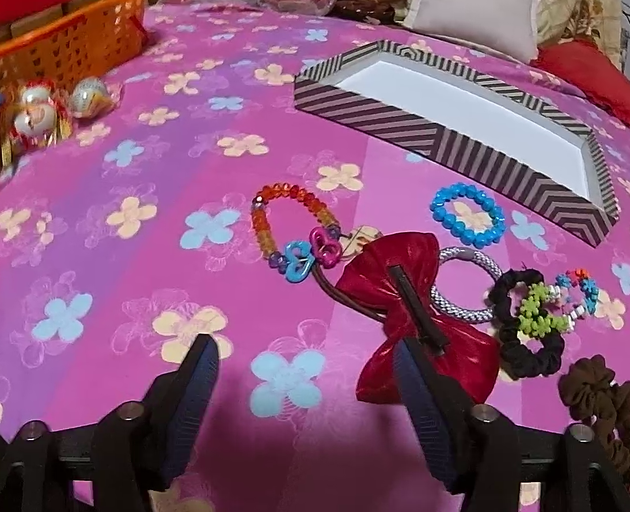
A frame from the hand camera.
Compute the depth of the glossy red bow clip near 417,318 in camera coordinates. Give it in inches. The camera is 6.7 inches from the glossy red bow clip near 417,318.
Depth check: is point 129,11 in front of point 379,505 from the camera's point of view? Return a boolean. False
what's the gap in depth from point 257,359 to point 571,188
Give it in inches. By about 5.3 inches.
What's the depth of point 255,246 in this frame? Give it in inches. Roughly 8.6 inches from the viewpoint.
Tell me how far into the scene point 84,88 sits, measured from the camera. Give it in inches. It's roughly 11.7 inches from the lens.
